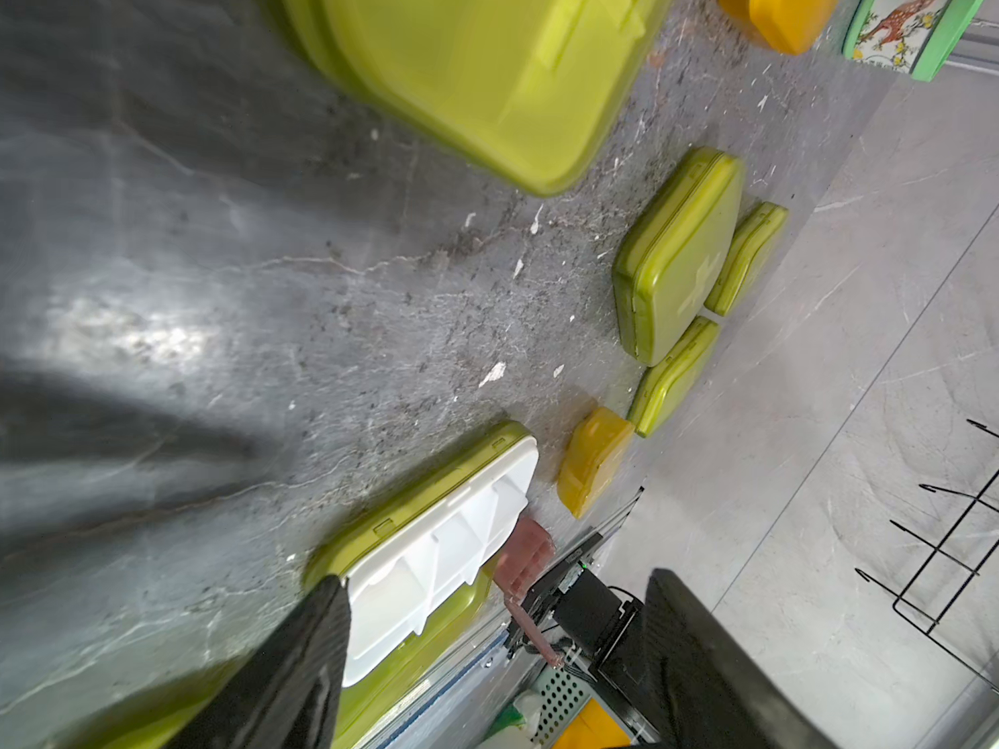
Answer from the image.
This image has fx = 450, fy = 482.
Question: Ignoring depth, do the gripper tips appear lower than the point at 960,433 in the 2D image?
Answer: Yes.

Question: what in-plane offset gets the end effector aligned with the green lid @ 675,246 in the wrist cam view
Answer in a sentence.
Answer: Centering the claw on the green lid @ 675,246 means moving it 68 millimeters right and 43 millimeters up.

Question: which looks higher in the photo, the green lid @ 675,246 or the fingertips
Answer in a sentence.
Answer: The green lid @ 675,246 is higher in the photo.

